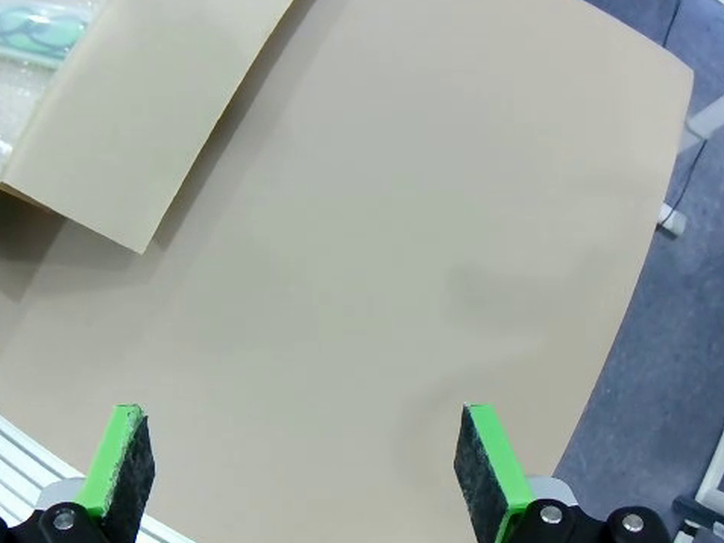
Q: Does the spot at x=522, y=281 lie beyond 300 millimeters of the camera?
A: Yes.
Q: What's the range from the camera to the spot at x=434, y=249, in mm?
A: It's about 433 millimeters away.
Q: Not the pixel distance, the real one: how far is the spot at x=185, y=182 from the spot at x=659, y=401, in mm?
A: Roughly 1330 millimeters in a straight line.
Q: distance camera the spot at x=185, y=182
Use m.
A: I'd estimate 0.435 meters.
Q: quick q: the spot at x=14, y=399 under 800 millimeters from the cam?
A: Yes.
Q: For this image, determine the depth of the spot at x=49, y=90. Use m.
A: That's 0.344 meters.
